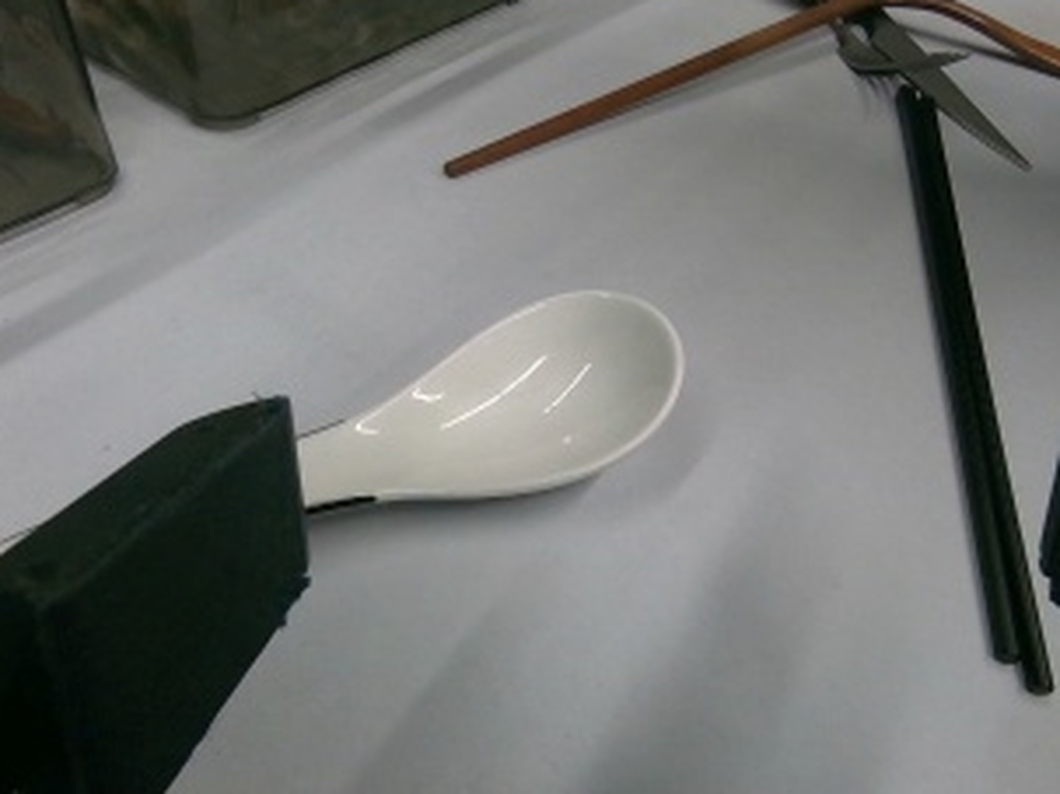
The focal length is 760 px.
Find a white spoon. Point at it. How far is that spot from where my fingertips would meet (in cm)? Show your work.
Where the fingertips would meet: pixel (670, 424), depth ≈ 11.4 cm
White spoon: pixel (519, 390), depth ≈ 15.8 cm
Forward = object depth − fingertip depth = 15.8 − 11.4 = 4.4 cm
Right of the fingertips ≈ -2.7 cm
Down from the fingertips ≈ -0.4 cm
Total distance = √(forward² + right² + down²) = √(4.4² + (-2.7)² + (-0.4)²) = 5.2 cm
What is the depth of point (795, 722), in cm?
13.6
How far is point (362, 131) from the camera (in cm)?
22.2
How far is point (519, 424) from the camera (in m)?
0.154
